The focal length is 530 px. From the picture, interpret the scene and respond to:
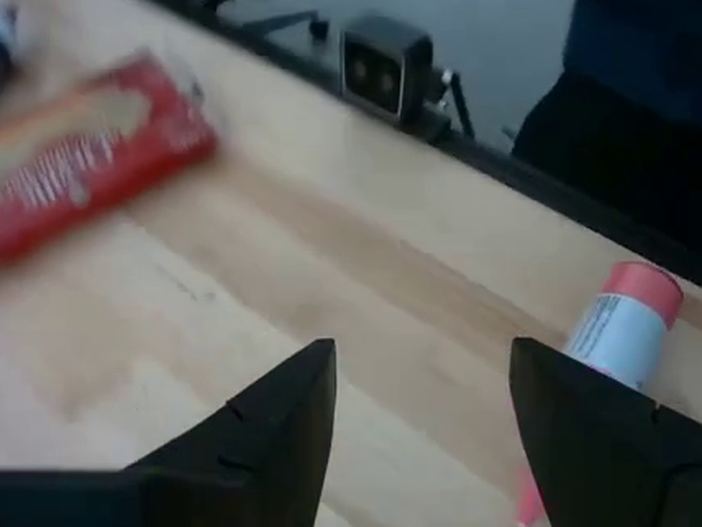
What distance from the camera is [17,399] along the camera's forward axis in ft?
0.817

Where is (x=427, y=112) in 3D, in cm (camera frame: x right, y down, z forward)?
(4.5, -8.9, 31.0)

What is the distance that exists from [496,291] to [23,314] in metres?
0.235

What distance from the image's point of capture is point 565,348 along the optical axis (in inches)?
8.59

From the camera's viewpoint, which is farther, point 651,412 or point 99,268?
point 99,268

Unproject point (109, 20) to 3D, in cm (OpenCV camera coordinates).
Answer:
(-17.9, -18.0, 40.1)

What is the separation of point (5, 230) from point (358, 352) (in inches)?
7.65

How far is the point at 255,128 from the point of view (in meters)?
0.324

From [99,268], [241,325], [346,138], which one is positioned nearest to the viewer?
[241,325]

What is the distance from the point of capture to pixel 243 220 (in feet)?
0.952

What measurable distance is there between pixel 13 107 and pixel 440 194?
0.284 metres

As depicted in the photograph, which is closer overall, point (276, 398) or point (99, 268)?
point (276, 398)

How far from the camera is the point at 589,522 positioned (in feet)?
0.240

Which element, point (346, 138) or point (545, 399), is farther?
point (346, 138)

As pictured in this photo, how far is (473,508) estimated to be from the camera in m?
0.208

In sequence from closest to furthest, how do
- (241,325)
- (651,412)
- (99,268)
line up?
(651,412) < (241,325) < (99,268)

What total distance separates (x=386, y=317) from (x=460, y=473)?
0.251ft

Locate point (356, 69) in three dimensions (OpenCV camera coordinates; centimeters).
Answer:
(0.4, -10.9, 29.9)

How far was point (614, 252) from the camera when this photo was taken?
0.262 m

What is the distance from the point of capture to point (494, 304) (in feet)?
0.827

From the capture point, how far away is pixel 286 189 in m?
0.298

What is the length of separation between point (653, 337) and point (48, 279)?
29.1 centimetres
